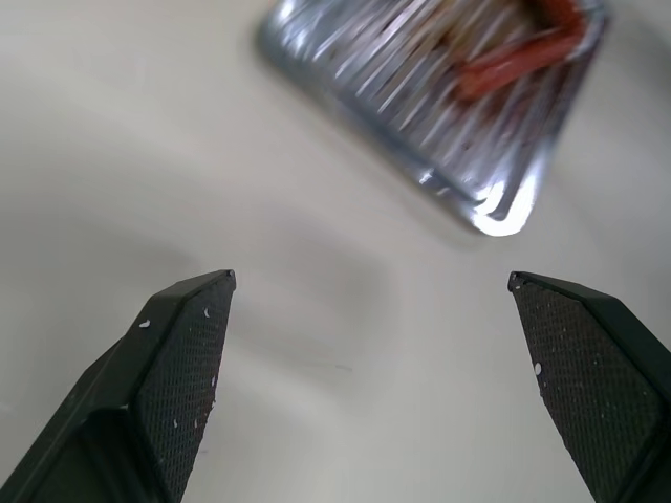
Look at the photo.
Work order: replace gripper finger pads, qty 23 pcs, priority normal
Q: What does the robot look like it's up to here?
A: Possibly handling food, but unclear
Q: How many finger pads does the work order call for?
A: The work order calls for 23 pcs.
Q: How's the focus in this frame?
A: Soft, background blurry
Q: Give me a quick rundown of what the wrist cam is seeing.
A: Two dark gripper fingers with textured pads reach in from the lower left and right, open with nothing between them. Beyond them, a shiny ridged metal tray with a reddish, elongated item on it sits on a pale, smooth surface, partly cut off by the top of the frame.
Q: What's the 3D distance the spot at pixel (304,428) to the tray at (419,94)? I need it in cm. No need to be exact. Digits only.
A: 15
